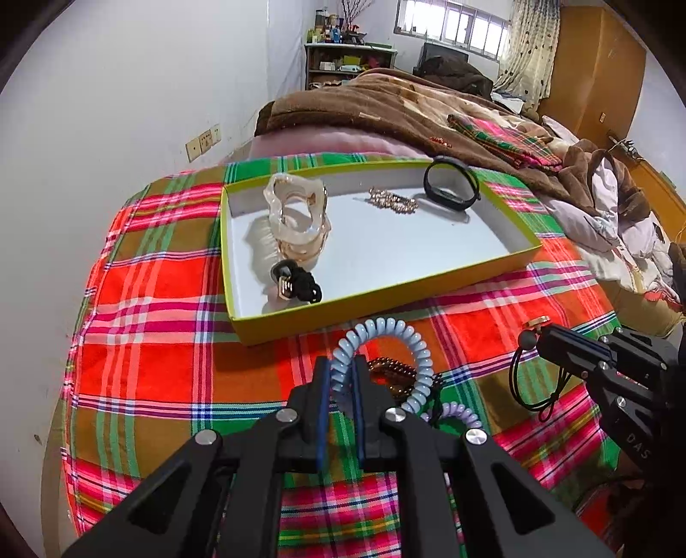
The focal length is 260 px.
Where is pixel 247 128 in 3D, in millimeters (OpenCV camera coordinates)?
(-523, -953, 1220)

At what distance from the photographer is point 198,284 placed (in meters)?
0.185

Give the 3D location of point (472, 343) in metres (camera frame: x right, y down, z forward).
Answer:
(0.097, 0.035, 0.171)

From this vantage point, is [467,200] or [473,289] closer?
[473,289]

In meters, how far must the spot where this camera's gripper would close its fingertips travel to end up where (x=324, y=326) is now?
0.044

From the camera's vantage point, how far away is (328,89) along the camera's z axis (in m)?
0.477

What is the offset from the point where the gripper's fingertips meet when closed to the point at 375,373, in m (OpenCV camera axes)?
(0.023, 0.013, 0.024)

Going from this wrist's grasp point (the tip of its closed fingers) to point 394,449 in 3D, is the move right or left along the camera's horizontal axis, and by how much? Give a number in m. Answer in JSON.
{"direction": "right", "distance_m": 0.017}

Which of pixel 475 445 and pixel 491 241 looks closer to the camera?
pixel 475 445

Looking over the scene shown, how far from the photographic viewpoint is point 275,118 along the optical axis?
0.410 m

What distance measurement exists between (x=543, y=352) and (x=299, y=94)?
58.2cm

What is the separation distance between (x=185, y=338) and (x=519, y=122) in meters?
1.807

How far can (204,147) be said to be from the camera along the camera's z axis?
0.949 meters

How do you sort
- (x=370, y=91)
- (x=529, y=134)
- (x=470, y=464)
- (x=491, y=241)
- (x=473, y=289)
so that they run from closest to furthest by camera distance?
(x=470, y=464) < (x=473, y=289) < (x=491, y=241) < (x=370, y=91) < (x=529, y=134)

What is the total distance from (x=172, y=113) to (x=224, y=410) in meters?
1.102

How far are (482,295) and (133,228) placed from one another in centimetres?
35.5

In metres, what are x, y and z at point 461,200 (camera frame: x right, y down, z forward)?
(0.137, -0.107, 0.260)

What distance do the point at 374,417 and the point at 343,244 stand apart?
6.35 inches

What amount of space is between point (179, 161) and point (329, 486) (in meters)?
1.168

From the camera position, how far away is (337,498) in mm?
112

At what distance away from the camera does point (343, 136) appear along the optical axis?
1.334ft

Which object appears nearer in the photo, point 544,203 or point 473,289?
point 473,289

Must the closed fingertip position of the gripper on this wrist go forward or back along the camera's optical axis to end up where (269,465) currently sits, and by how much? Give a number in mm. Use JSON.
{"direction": "back", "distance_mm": 73}

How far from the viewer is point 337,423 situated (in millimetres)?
138

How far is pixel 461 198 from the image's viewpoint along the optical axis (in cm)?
28.2

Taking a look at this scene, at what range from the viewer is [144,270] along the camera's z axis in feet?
0.612

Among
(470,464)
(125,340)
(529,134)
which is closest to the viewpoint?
(470,464)
